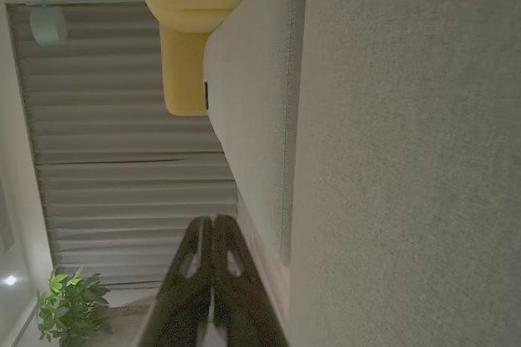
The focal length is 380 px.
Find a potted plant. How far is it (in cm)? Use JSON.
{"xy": [71, 302], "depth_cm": 352.3}
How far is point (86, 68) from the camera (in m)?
3.665
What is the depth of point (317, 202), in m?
0.325
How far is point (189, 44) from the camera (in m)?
2.742
